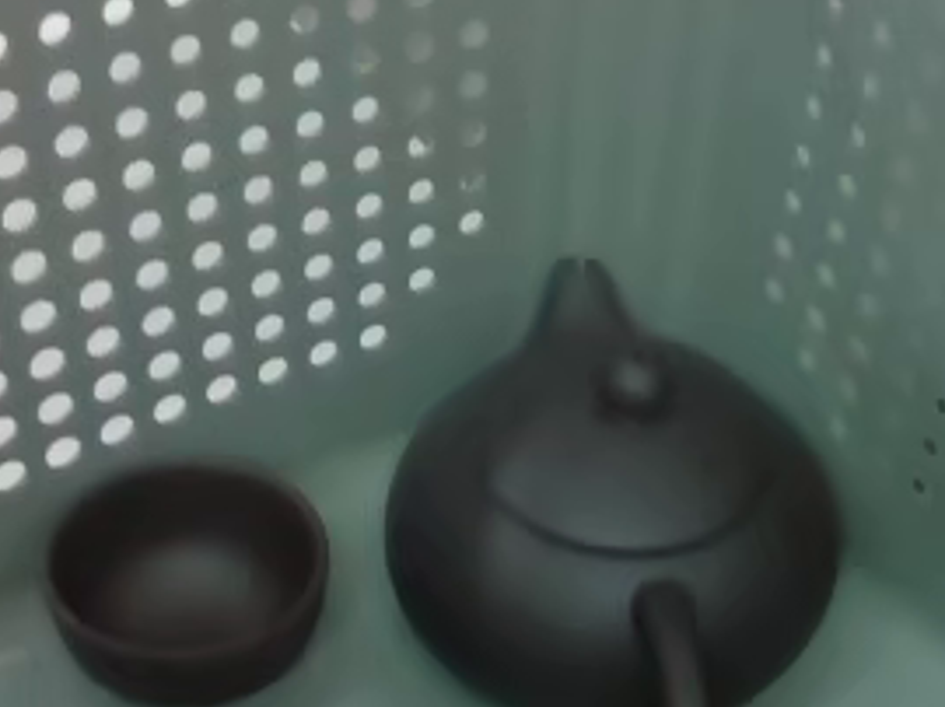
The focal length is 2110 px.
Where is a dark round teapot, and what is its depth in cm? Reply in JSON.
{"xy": [607, 519], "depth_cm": 35.9}
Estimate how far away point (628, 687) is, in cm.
35.6
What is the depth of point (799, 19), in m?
0.358
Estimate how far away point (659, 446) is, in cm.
36.7
